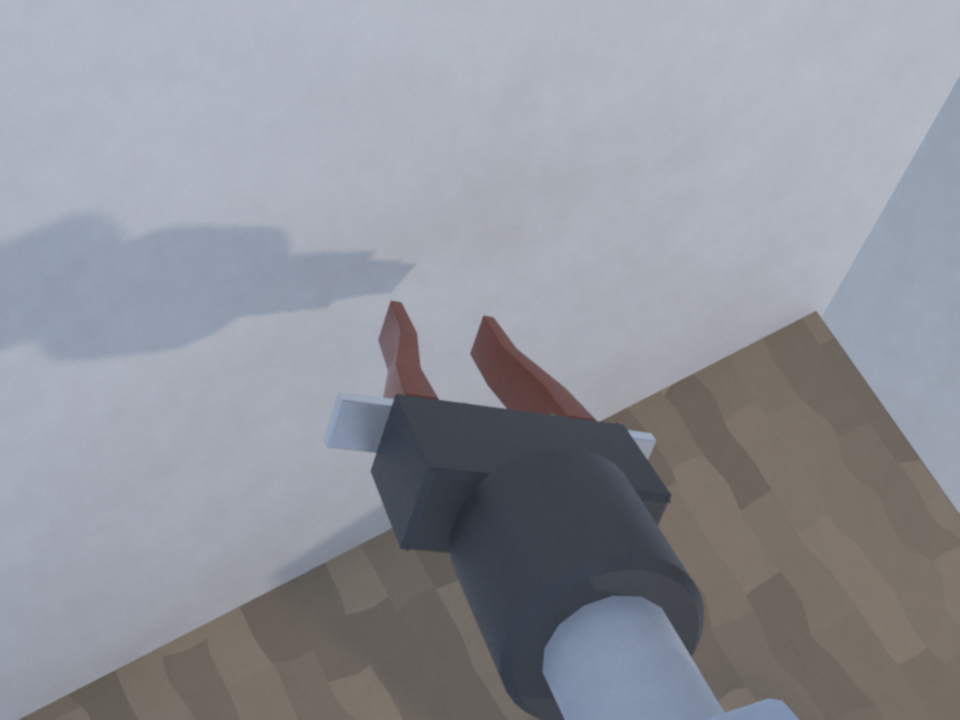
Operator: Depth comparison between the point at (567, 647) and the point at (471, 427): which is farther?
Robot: My answer is the point at (471, 427).
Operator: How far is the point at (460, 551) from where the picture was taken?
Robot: Maybe 44.9 cm.
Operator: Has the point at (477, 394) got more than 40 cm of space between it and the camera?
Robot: yes
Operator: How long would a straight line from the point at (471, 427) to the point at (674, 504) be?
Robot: I get 47.4 cm.
